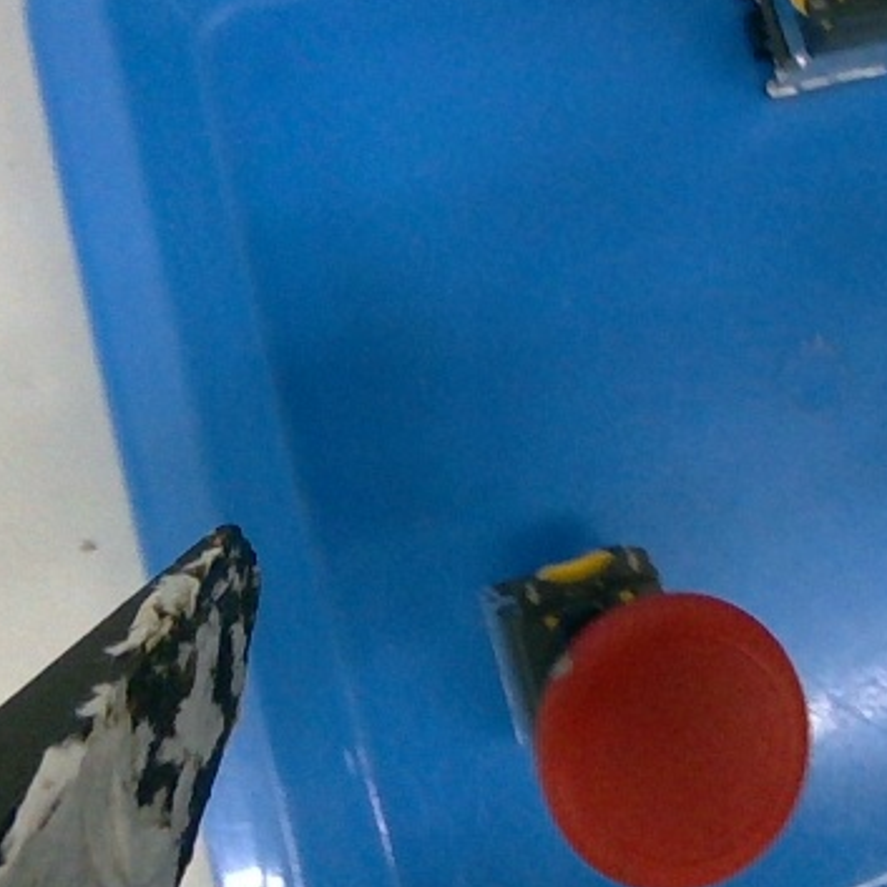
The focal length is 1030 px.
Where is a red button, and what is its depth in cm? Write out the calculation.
Location: (672, 737)
Edge pixels: (536, 743), (812, 743)
Size in the image = 812 - 536 = 276 px
True size: about 3.8 cm
Distance from the camera = focal length * true size / size in the image = 1030 * 3.8 / 276 = 14.2 cm
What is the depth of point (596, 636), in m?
0.14
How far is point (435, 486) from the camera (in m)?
0.21
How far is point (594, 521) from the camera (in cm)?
21.3
